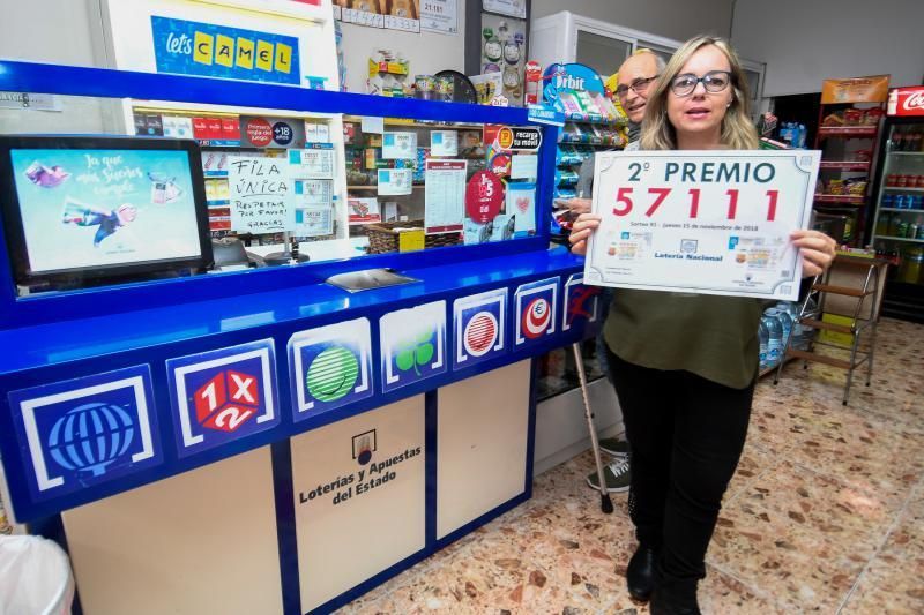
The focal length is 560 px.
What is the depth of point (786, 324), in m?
4.133
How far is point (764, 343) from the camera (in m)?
4.125
